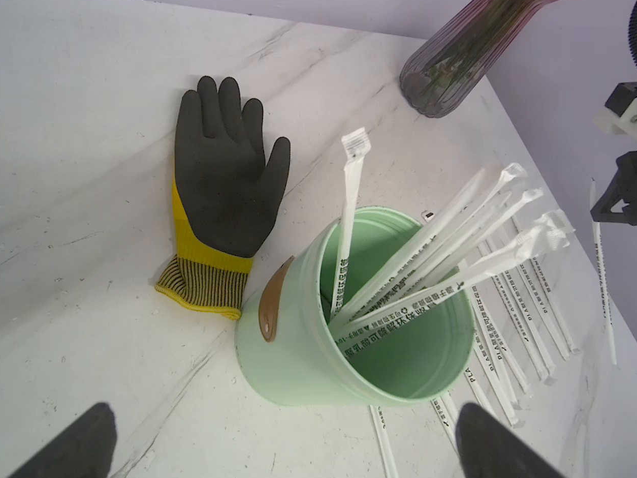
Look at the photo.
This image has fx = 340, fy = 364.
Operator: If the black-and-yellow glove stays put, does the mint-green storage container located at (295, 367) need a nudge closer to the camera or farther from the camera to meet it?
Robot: farther
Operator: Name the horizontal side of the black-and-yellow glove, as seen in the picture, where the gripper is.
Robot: right
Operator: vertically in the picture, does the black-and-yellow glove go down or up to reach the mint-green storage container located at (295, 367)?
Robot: down
